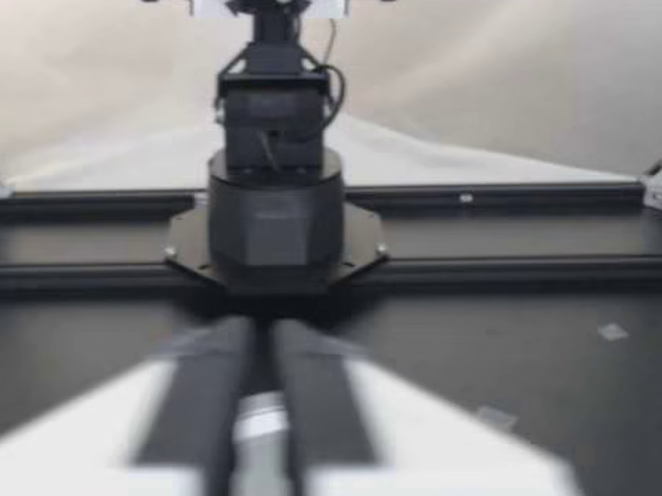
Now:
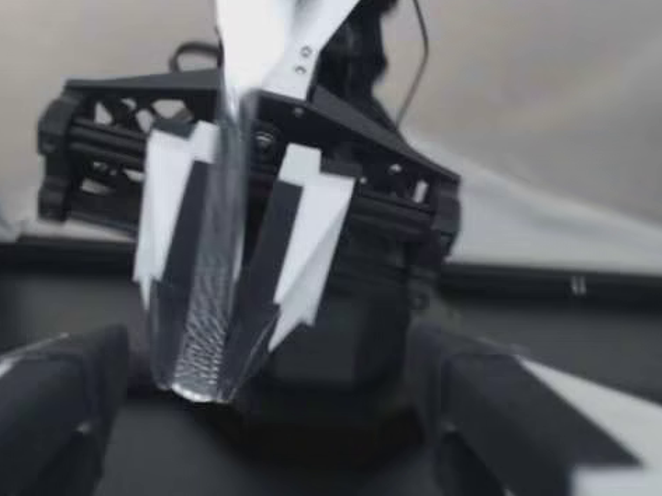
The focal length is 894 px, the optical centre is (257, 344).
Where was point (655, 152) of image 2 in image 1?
[514, 97]
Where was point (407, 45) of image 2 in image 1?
[320, 25]
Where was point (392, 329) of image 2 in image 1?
[331, 217]
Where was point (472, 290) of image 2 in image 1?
[385, 206]
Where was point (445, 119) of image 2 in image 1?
[348, 87]
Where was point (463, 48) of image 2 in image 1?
[358, 26]
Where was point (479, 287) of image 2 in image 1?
[390, 204]
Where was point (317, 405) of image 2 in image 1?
[280, 278]
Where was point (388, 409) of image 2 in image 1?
[334, 276]
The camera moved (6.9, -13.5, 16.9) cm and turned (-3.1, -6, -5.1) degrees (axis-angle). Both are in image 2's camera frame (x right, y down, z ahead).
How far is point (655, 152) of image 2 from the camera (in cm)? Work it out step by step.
In image 1: (514, 97)
Lens distortion: small
With the camera's turn undone = (514, 97) rotated by (3.1, 6, 5.1) degrees = (649, 63)
Parallax in y = 63 − 152 = -89 px
Pixels from centre = 63 − 344 = -281 px
Depth = (focal length × move down − pixels from centre × move ahead) ÷ parallax = (894 × (-13.5) − (-281) × 16.9) ÷ (-89) = (-12069 − (-4748.9)) ÷ (-89) = -7320.1 ÷ (-89) = 82.2 cm
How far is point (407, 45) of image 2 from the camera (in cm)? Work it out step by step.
In image 1: (320, 25)
Lens distortion: small
With the camera's turn undone = (320, 25) rotated by (3.1, 6, 5.1) degrees = (449, -24)
Parallax in y = -24 − 45 = -69 px
Pixels from centre = -24 − 344 = -368 px
Depth = (focal length × move down − pixels from centre × move ahead) ÷ parallax = (894 × (-13.5) − (-368) × 16.9) ÷ (-69) = (-12069 − (-6219.2)) ÷ (-69) = -5849.8 ÷ (-69) = 84.8 cm
